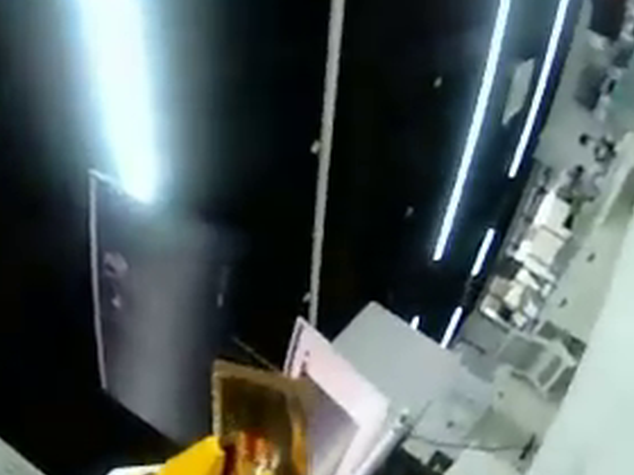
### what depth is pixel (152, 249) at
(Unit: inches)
32.1in

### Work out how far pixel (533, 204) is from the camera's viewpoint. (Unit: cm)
518.6cm

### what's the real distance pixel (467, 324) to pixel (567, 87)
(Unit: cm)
311.4cm

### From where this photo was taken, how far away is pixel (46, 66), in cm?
172.8cm

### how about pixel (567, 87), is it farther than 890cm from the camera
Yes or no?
No

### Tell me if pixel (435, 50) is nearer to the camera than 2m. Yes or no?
No

